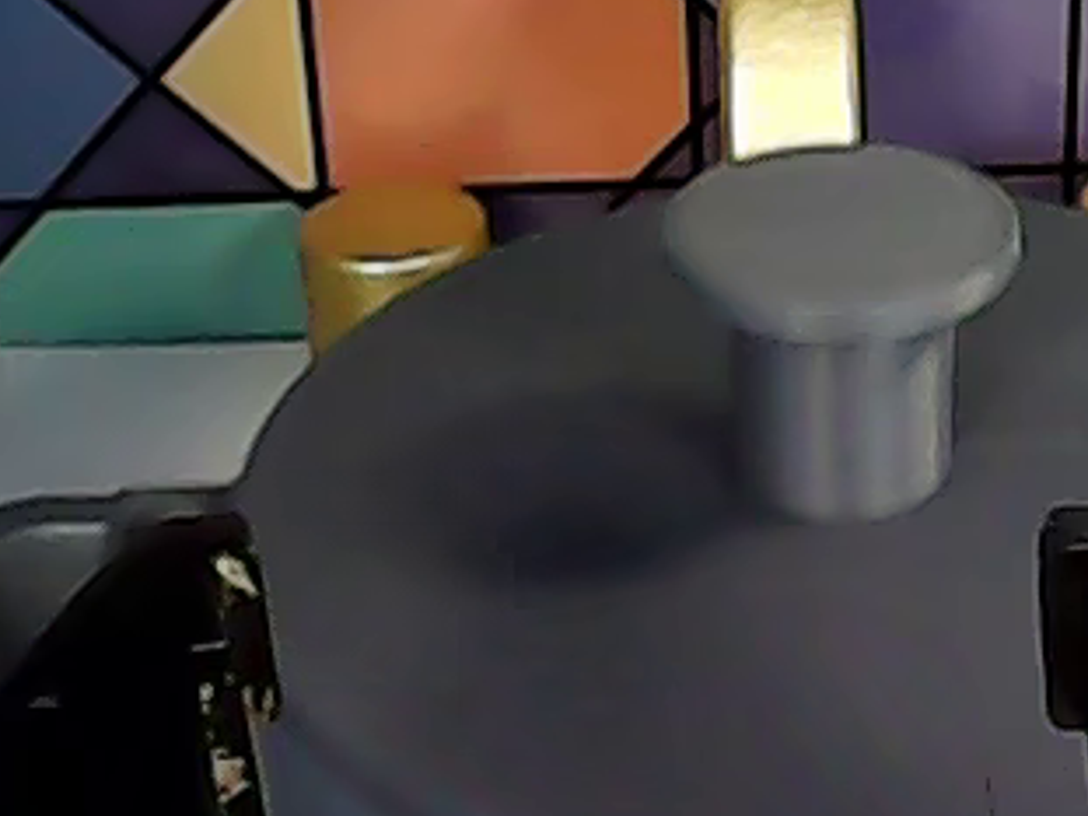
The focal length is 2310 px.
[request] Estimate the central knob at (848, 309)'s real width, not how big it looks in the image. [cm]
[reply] Around 2.1 cm.
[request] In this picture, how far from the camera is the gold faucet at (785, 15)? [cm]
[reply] Around 25.8 cm.
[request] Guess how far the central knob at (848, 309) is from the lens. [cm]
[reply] Around 15.2 cm.
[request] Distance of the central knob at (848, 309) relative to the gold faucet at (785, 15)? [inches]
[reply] Around 4.3 in.
